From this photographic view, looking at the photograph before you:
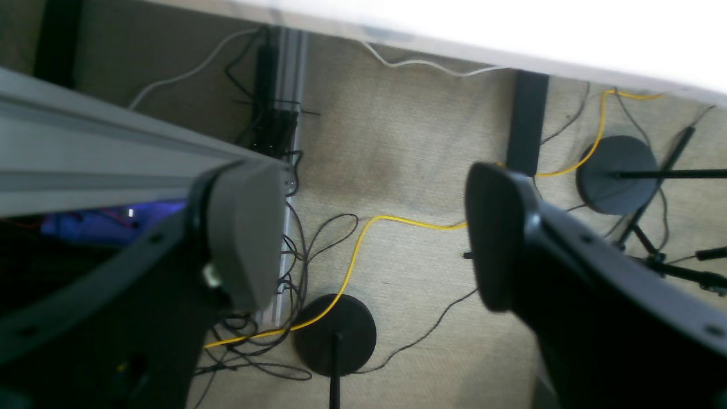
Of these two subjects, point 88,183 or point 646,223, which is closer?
point 88,183

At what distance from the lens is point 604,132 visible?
0.963 metres

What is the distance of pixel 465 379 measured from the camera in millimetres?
1001

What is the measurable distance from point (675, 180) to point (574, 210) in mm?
334

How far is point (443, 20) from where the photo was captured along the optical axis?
6.09 inches

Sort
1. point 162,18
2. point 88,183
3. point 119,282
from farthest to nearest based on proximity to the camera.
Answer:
1. point 162,18
2. point 88,183
3. point 119,282

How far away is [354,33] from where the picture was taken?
15.9 cm

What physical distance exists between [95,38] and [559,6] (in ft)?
3.691

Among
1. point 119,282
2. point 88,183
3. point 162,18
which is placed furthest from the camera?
point 162,18

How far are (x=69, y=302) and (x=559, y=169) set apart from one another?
108.5 cm

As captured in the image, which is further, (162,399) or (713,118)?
(713,118)

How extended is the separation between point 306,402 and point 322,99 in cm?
83.4

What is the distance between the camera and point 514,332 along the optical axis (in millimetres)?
999

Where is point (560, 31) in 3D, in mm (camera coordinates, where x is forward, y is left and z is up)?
(159, -91, 80)

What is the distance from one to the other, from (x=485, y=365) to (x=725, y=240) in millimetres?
826

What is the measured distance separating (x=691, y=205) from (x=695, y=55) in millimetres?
1171

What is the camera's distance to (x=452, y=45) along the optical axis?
15.9 cm

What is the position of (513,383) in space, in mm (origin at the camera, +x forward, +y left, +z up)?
(1011, -439, -524)

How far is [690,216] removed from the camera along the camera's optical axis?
100.8 centimetres

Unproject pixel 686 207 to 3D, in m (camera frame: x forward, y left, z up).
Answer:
(1.005, -0.955, -0.008)

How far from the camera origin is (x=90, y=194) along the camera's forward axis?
185mm

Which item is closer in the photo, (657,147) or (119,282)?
(119,282)

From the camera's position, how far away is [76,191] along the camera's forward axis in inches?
6.91
